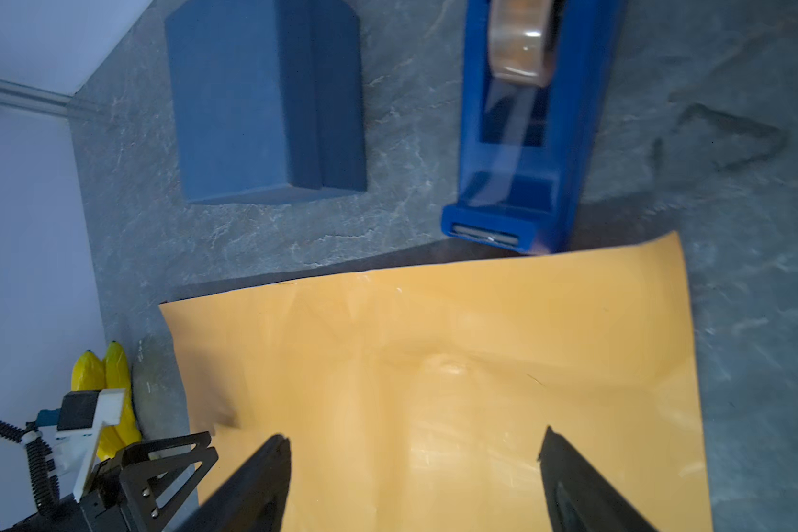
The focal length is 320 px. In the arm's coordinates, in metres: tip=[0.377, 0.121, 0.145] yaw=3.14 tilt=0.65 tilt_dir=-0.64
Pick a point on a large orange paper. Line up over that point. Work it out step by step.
Large orange paper: pixel (414, 373)
Going straight down, the gripper lands at: (518, 333)
Error right in the picture ≈ -0.078 m
Error up in the picture ≈ -0.042 m
Picture right, in the arm's axes = (cos(yaw), sin(yaw)) = (cos(3.14), sin(3.14)) = (-1.000, 0.002)
Picture up, in the arm's axes = (-sin(yaw), cos(yaw)) = (-0.002, -1.000)
Move = error right × picture right + error up × picture up = -0.078 × (-1.000, 0.002) + (-0.042) × (-0.002, -1.000) = (0.078, 0.042) m
Target = tip + move = (0.377, 0.121) + (0.078, 0.042) = (0.455, 0.163) m
Distance to move = √(0.078² + 0.042²) = 0.089 m
Already lined up (within 0.02 m)? 0.089 ≥ 0.02, so no
